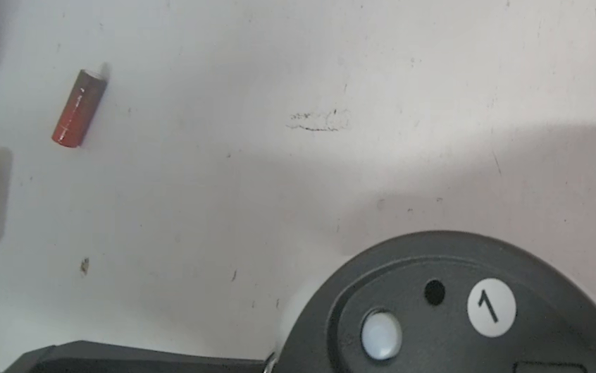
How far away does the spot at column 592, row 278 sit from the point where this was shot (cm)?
13.0cm
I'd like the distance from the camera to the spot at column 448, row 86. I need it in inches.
7.2in
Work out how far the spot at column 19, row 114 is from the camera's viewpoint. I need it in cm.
46.1cm
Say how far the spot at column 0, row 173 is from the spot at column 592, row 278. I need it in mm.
184mm
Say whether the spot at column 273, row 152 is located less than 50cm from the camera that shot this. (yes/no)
yes
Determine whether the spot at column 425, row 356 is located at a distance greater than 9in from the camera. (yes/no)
no
